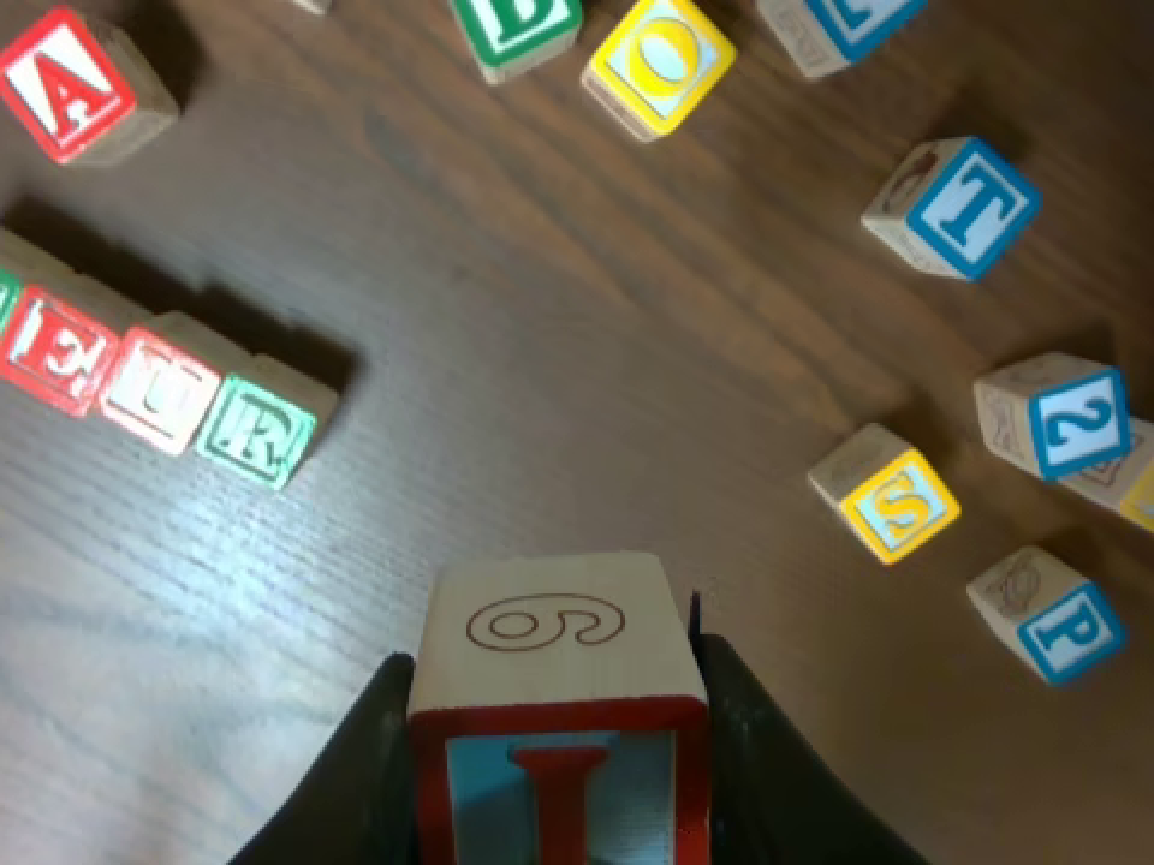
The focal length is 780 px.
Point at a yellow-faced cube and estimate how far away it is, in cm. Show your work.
Position in the image: (876, 481)
Endpoints: (844, 443), (927, 539)
Size in pixels = sqrt((927 - 844)**2 + (539 - 443)**2) = 127 px
True size ~ 4.1 cm
Depth = focal length * true size / size in pixels = 780 * 4.1 / 127 = 25.2 cm
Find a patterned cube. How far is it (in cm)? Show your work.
Position in the image: (1042, 609)
Endpoints: (1007, 645), (1089, 582)
Size in pixels = sqrt((1089 - 1007)**2 + (645 - 582)**2) = 103 px
True size ~ 3.4 cm
Depth = focal length * true size / size in pixels = 780 * 3.4 / 103 = 25.7 cm
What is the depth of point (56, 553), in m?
0.277
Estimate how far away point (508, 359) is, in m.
0.262
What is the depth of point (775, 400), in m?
0.268
